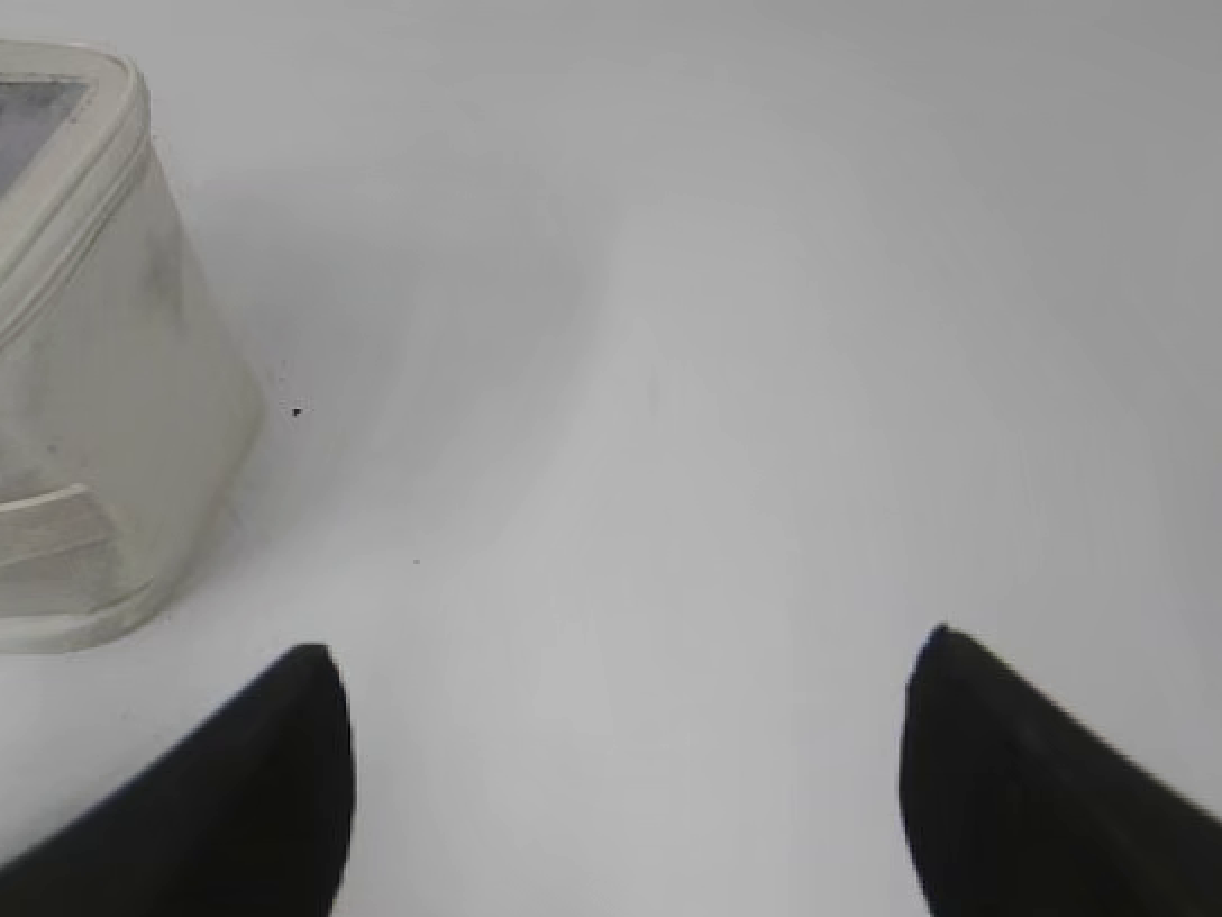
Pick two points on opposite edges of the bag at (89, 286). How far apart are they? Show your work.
True span ≈ 18.5 cm
Edges: (89, 50), (89, 646)
Span in pixels = 646 - 50 = 596 px
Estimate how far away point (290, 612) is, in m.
0.376
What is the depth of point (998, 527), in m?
0.393
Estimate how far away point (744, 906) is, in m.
0.316
